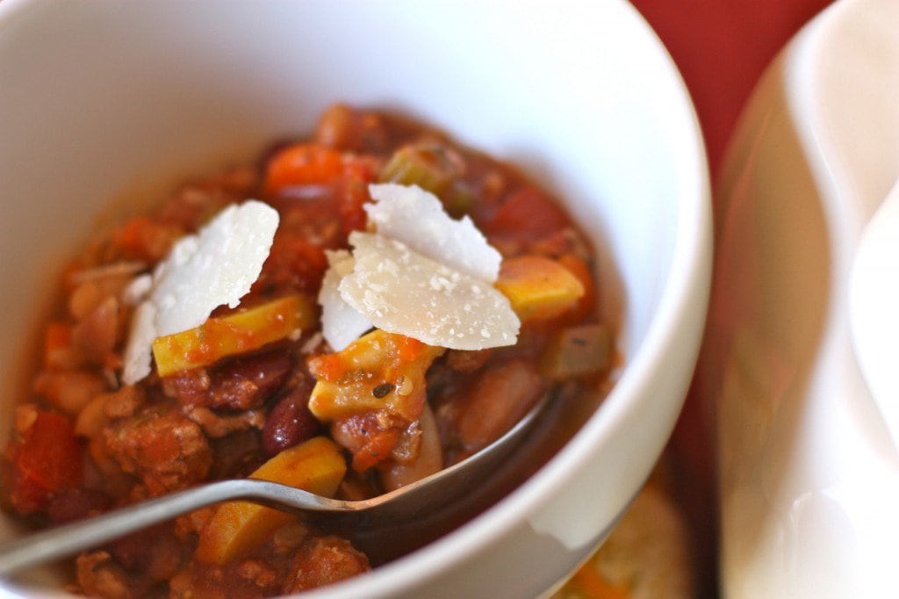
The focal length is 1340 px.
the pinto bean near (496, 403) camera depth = 19.9 cm
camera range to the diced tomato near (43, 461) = 19.7 cm
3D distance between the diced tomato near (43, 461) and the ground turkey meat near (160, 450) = 1.9 cm
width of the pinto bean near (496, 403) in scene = 0.8 cm
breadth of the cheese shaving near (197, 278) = 1.3 cm
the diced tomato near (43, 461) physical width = 1.2 cm
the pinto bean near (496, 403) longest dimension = 1.6 cm
